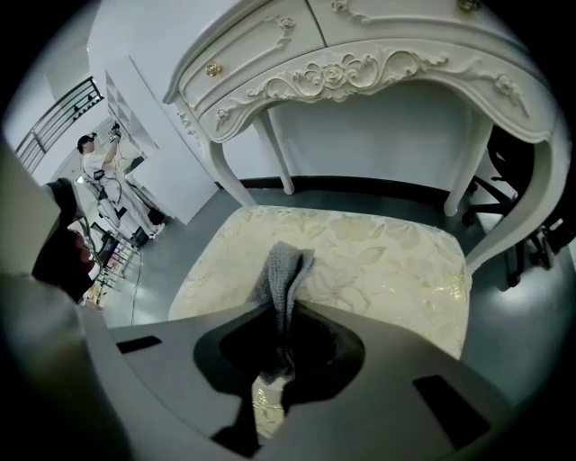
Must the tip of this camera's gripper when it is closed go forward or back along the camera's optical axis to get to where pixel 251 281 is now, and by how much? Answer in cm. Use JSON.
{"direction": "forward", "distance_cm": 2.7}

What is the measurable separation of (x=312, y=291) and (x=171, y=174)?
1609mm

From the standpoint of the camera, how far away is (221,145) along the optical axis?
41.8 centimetres

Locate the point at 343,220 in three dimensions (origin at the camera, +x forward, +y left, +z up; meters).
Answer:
(0.140, -0.062, 0.014)

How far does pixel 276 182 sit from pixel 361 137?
2.087ft

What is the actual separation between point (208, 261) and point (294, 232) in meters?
0.128

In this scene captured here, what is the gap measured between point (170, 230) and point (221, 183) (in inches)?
60.32

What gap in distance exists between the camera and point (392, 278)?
89 millimetres

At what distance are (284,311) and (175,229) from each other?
1.845 metres

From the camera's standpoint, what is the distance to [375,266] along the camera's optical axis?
0.329 feet

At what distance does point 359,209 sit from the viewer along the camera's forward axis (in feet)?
2.221

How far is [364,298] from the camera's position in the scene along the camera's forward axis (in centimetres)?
9.0

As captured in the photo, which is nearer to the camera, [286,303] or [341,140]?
[286,303]

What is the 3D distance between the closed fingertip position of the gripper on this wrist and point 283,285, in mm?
16

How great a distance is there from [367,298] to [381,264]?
0.102 feet

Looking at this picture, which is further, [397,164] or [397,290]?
[397,164]

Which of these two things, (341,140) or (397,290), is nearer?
(397,290)

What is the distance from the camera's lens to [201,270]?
170 mm

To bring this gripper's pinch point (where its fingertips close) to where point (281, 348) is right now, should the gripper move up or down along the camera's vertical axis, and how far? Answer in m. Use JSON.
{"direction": "down", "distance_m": 0.042}

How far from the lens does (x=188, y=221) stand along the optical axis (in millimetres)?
1300

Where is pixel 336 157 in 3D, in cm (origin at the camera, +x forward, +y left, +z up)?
(63.4, -26.0, 39.5)

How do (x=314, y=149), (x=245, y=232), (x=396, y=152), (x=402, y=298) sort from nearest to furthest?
1. (x=402, y=298)
2. (x=245, y=232)
3. (x=396, y=152)
4. (x=314, y=149)

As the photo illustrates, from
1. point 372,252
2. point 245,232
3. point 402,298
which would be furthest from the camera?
point 245,232

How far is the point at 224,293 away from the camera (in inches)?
5.32

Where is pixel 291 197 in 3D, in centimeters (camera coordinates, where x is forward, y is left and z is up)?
(92.2, -3.5, 24.4)

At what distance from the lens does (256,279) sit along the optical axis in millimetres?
132

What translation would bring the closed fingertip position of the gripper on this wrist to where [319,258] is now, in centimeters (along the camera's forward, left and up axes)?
(1.7, -3.7, 2.9)
